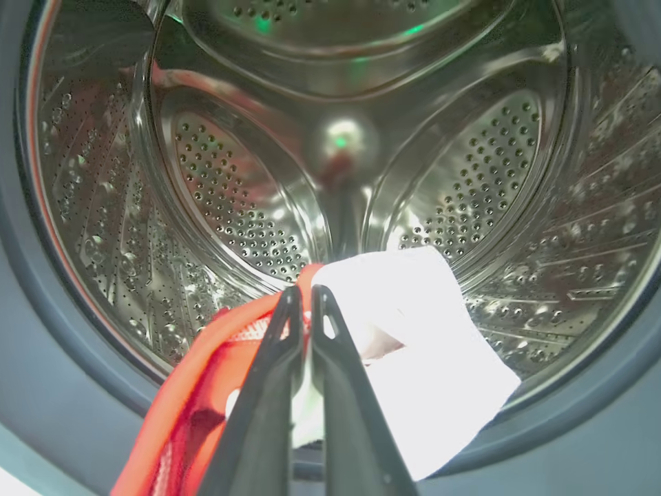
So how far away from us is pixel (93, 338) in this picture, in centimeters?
Somewhere near 20.0 centimeters.
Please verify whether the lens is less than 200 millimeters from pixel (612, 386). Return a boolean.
true
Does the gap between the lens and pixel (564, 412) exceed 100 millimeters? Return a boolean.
true
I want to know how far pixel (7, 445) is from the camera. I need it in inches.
Somewhere near 5.7 inches.
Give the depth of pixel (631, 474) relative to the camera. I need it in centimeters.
It's about 12.2 centimeters away.
